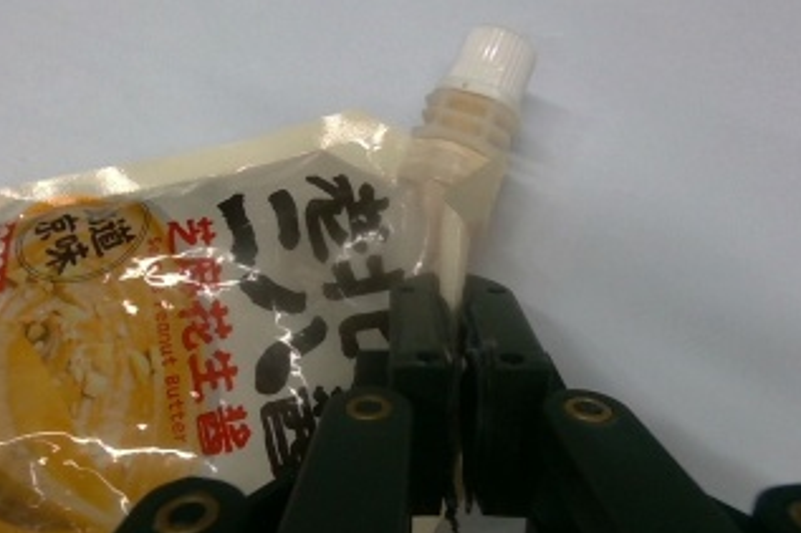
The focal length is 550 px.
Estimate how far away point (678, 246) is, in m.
0.12
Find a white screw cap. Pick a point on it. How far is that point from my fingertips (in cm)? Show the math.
Where the fingertips would meet: pixel (433, 329), depth ≈ 11.2 cm
White screw cap: pixel (491, 74), depth ≈ 10.0 cm
Ahead = object depth − fingertip depth = 10.0 − 11.2 = -1.2 cm
Right of the fingertips ≈ 1.0 cm
Down from the fingertips ≈ -4.7 cm
Straight-line distance = √(ahead² + right² + down²) = √((-1.2)² + 1.0² + (-4.7)²) = 5.0 cm
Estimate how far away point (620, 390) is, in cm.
10.8
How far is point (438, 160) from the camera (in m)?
0.10
